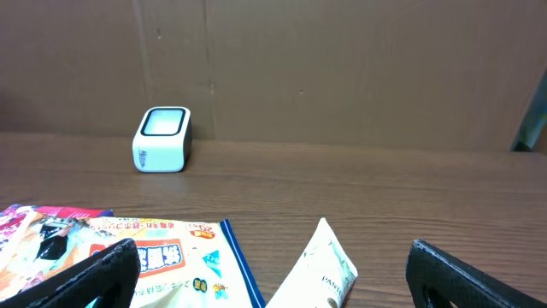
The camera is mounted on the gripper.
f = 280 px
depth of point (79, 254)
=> Depth: 0.249 m.
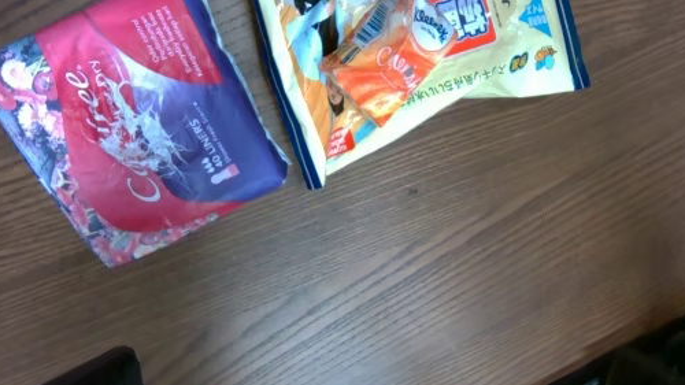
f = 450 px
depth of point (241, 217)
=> Depth: 0.328 m.
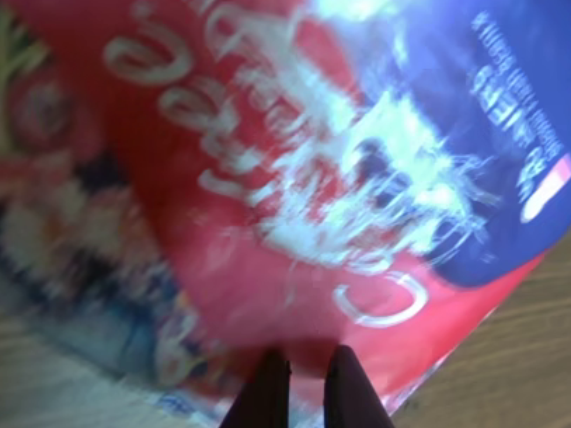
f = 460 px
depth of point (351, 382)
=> Depth: 0.075 m.
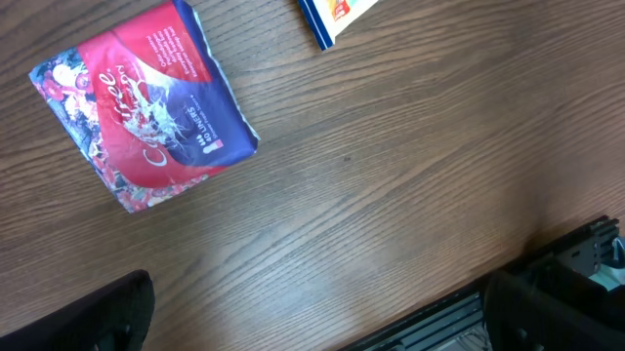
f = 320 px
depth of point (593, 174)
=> Depth: 0.456 m.
